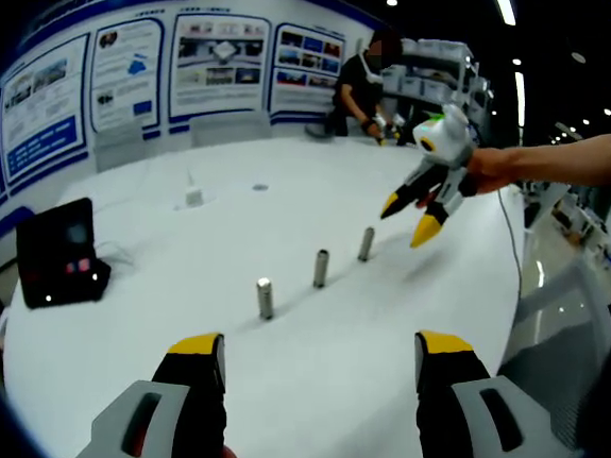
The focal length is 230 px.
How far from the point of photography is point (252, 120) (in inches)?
40.51

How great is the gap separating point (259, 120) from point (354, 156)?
529 millimetres

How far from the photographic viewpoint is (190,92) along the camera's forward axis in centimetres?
153.9

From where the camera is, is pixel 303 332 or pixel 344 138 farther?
pixel 344 138

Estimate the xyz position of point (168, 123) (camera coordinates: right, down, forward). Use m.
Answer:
(-1.222, -0.925, 1.569)

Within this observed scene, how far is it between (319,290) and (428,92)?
2.663 metres

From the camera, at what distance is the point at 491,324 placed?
0.226 metres

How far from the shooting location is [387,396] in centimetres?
16.4

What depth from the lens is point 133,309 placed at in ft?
0.704

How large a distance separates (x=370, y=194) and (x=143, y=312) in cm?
55.1

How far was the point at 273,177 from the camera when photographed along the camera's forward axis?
0.611m

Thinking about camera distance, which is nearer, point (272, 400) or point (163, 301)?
point (272, 400)

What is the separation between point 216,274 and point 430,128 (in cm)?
35.1

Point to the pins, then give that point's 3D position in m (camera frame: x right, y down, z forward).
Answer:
(321, 268), at (0.019, 0.048, 0.270)

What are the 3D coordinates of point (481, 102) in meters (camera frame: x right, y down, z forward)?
(2.490, -1.832, 2.095)

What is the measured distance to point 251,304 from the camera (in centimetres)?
25.6

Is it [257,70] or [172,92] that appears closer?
[172,92]

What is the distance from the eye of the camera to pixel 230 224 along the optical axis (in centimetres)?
39.8
